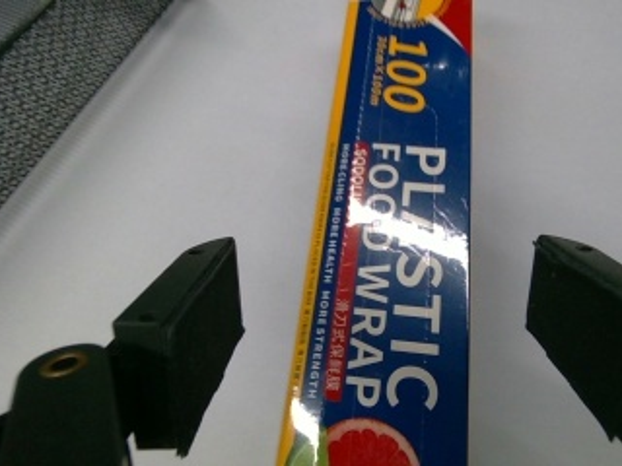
Q: Report the depth value at the spot at pixel (595, 86). Report lengths in millimetres. Just the number.
A: 204
Q: Which is further into the scene, the spot at pixel (28, 272) or the plastic wrap box at (395, 241)?
A: spot at pixel (28, 272)
Q: please estimate depth for the spot at pixel (395, 292)
Report lengths in millimetres. Just the number.
A: 128
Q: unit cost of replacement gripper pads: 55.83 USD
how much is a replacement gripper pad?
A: 55.83 USD
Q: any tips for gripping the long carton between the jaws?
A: grip gently across its narrow width
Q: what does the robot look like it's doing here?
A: lining up to grasp the box
Q: From the spot at pixel (595, 86), how far is the plastic wrap box at (395, 241), in millimetres? Just the number.
A: 159
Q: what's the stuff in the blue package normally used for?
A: It's used to cover or wrap food to keep it fresh.
